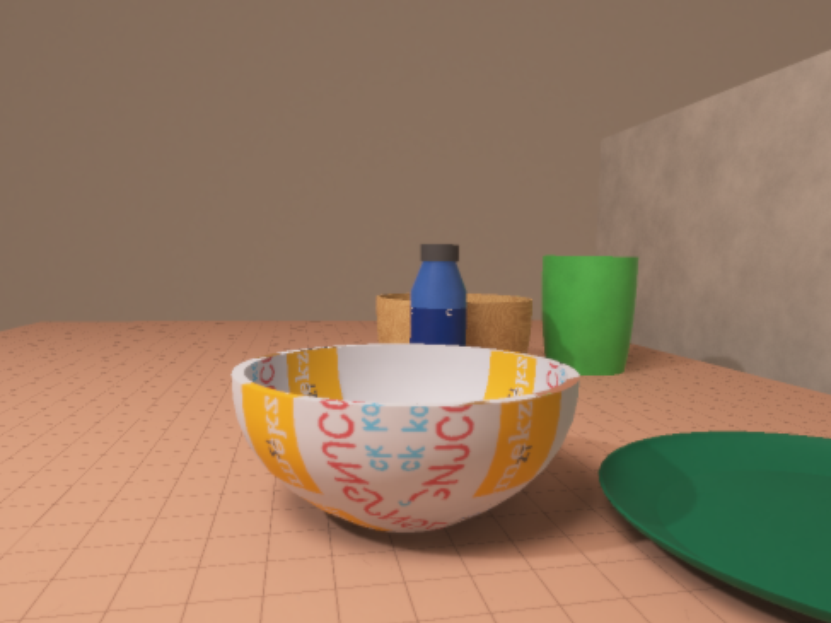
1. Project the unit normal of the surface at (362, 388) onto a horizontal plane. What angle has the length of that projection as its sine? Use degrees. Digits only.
69
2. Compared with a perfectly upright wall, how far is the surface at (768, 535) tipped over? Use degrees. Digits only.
90
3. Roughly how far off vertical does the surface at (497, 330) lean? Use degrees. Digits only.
3
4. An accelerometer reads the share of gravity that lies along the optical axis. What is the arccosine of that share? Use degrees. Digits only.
85
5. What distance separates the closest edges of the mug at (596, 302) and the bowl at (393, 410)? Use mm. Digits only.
277
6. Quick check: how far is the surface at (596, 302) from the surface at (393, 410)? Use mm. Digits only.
420
